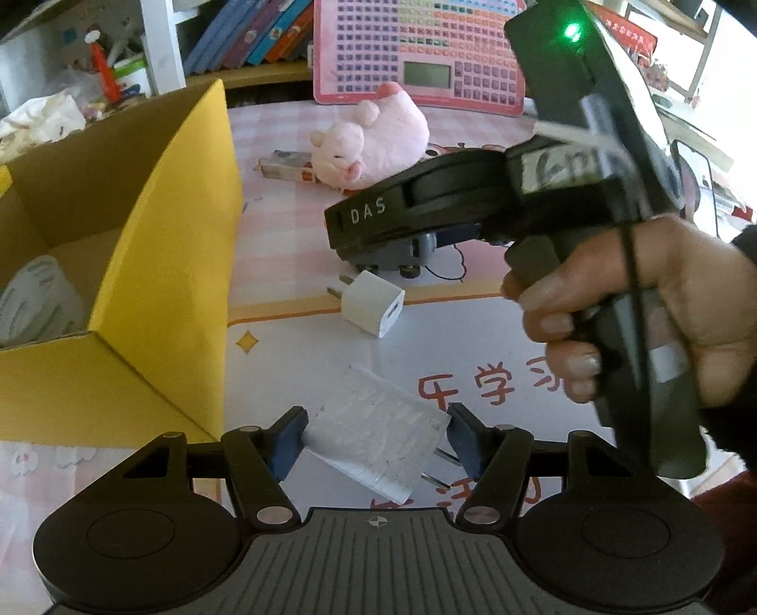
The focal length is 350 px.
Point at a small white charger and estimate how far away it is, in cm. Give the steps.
Position in the image: (374, 310)
Edges: (352, 322), (377, 276)
Apparent size = sqrt((377 - 352)^2 + (322 - 276)^2) = 52 px
Actual size ≈ 3.2 cm
Depth = focal length * actual size / apparent size = 350 * 3.2 / 52 = 21.5 cm
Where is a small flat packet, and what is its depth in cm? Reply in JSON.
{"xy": [284, 166], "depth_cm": 29.8}
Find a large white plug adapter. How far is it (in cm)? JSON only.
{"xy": [374, 443], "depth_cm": 12.4}
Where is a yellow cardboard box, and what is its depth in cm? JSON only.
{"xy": [156, 265], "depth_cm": 11.7}
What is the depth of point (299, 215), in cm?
27.8
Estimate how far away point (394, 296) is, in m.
0.205
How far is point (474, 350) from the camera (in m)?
0.219
